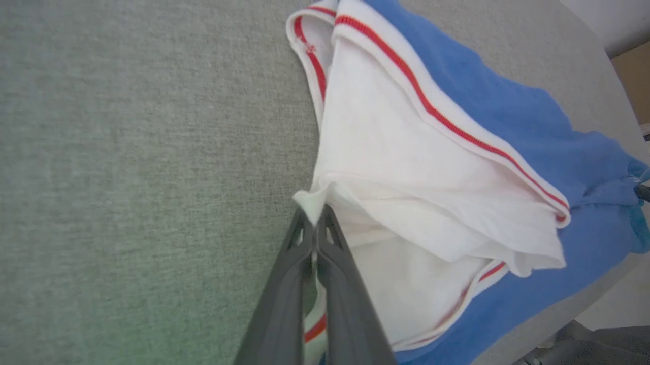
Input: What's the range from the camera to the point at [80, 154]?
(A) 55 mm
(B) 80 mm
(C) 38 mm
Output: (B) 80 mm
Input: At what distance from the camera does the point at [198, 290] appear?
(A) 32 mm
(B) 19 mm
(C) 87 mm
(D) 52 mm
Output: (C) 87 mm
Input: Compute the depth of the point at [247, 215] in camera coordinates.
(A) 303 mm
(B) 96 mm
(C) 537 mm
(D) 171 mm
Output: (B) 96 mm
